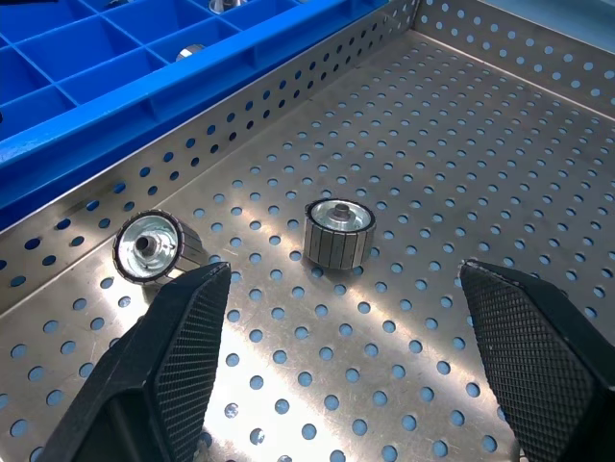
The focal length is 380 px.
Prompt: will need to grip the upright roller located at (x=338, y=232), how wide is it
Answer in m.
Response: Roughly 0.034 meters.

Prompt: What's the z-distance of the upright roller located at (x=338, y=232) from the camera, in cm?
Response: Depth: 19.1 centimeters.

